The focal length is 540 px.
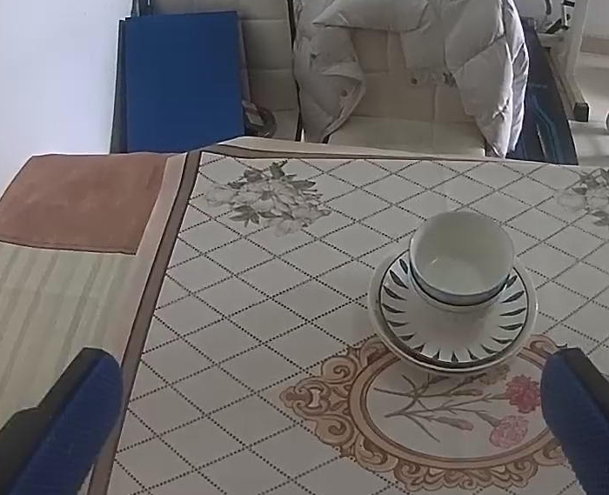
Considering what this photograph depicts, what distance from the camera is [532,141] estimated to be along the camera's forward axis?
172.0 cm

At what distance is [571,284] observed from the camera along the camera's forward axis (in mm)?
653

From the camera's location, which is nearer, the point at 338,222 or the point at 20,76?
the point at 338,222

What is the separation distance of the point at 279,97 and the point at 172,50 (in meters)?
0.332

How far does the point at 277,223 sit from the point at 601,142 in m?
1.691

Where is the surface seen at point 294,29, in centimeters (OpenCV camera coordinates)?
(-2.9, -55.9, 128.8)

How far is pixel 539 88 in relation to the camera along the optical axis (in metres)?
1.833

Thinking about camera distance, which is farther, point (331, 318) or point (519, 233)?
point (519, 233)

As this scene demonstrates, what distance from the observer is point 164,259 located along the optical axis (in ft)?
2.438

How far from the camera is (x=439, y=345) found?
59.5 cm

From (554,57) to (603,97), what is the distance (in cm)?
29.1

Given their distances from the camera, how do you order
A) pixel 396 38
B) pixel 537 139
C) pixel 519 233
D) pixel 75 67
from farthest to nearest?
pixel 537 139, pixel 396 38, pixel 75 67, pixel 519 233

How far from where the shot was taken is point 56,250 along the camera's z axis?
76.7 cm

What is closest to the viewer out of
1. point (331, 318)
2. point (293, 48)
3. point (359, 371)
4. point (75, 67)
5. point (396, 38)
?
point (359, 371)

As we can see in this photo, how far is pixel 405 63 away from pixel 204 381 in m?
0.965

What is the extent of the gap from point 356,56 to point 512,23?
39.7 centimetres

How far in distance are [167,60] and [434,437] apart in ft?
3.489

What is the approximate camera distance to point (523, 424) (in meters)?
0.543

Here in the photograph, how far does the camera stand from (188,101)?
1245mm

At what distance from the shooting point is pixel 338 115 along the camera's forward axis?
134.1 cm

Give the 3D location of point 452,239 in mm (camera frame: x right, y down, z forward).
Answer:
(167, -7, 587)

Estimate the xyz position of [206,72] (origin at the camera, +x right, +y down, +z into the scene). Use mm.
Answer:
(-244, -425, 1245)

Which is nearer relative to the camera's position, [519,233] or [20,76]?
[519,233]
